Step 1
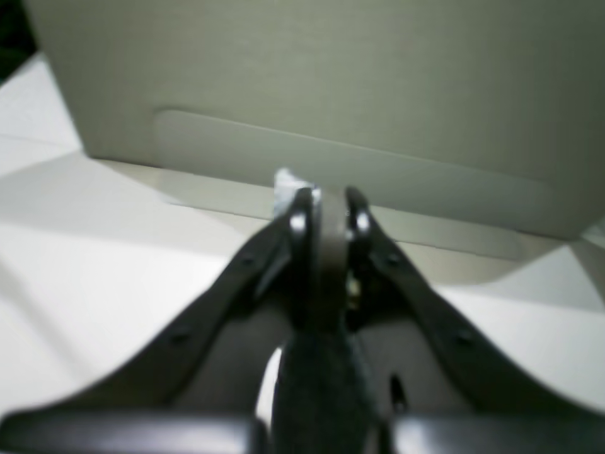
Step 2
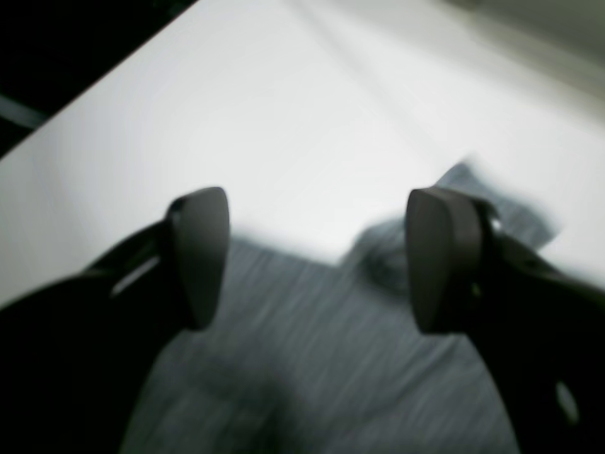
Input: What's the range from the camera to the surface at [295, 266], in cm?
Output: 24.0 cm
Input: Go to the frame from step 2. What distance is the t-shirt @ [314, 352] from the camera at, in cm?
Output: 21.3 cm
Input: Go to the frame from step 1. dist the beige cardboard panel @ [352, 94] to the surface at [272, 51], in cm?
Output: 9.3 cm
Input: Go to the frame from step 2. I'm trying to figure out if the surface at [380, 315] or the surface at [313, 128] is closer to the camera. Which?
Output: The surface at [380, 315]
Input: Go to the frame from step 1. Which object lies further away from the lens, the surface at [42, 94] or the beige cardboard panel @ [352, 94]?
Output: The surface at [42, 94]
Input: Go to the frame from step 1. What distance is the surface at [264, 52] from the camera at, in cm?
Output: 34.3 cm
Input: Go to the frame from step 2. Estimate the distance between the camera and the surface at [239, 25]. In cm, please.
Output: 36.4 cm
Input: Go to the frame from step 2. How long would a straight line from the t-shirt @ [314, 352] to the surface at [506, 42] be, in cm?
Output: 43.5 cm
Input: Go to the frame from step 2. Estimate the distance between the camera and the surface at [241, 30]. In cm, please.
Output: 36.1 cm
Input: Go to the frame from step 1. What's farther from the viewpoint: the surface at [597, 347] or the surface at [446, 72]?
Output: The surface at [597, 347]
